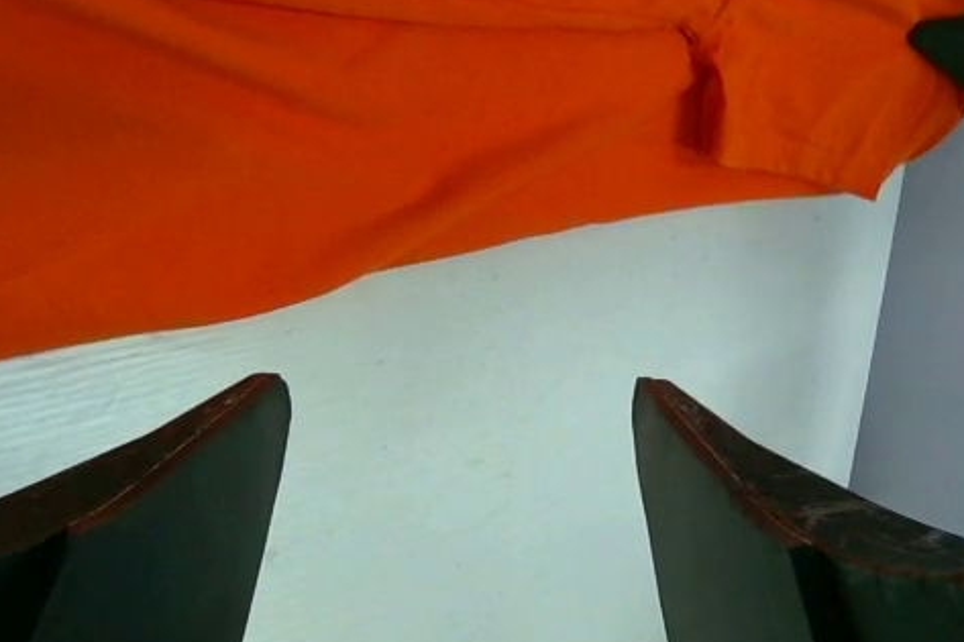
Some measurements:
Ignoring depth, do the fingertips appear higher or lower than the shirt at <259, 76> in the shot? lower
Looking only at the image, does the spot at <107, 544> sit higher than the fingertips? no
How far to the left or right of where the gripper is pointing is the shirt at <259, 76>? left 6.0 centimetres
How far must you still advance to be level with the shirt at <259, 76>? 11.3 centimetres
